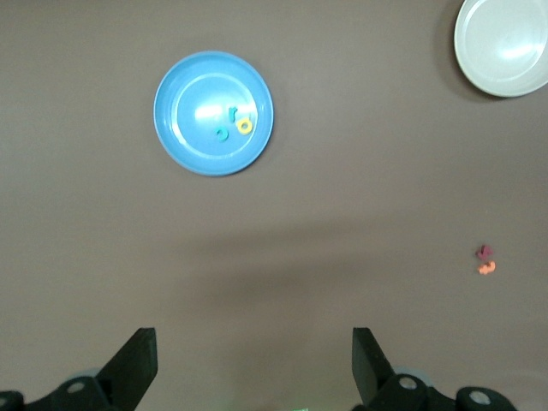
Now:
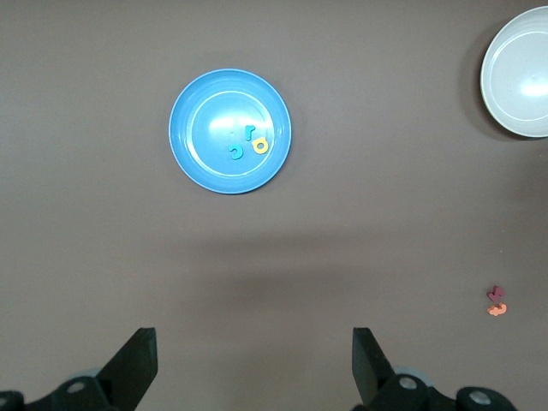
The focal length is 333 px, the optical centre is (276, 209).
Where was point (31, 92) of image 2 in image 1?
[16, 91]
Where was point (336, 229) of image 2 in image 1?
[324, 202]
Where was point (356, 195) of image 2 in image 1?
[342, 167]
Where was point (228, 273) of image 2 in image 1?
[223, 252]
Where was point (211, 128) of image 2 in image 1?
[196, 112]
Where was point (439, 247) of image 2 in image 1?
[426, 212]
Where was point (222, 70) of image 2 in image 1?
[200, 54]
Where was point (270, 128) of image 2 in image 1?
[252, 108]
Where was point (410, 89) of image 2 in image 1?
[386, 58]
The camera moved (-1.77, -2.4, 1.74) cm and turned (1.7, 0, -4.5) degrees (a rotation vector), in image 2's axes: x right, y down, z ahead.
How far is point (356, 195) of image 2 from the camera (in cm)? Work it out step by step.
In image 1: (342, 167)
Lens distortion: small
With the camera's turn undone = (342, 167) rotated by (-1.7, 0, 4.5) degrees = (344, 182)
Shift in y = 182 - 195 = -13 px
Pixels from centre = 182 - 209 = -27 px
Depth = (focal length * move down - pixels from centre * move ahead) / shift = (333 * (-2.4) - (-27) * 1.74) / (-13) = (-799.2 - (-46.98)) / (-13) = -752.22 / (-13) = 57.9 cm
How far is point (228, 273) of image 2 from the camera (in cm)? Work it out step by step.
In image 1: (223, 252)
Lens distortion: small
With the camera's turn undone = (223, 252) rotated by (-1.7, 0, 4.5) degrees = (219, 258)
Shift in y = 258 - 273 = -15 px
Pixels from centre = 258 - 209 = 49 px
Depth = (focal length * move down - pixels from centre * move ahead) / shift = (333 * (-2.4) - 49 * 1.74) / (-15) = (-799.2 - 85.26) / (-15) = -884.46 / (-15) = 59.0 cm
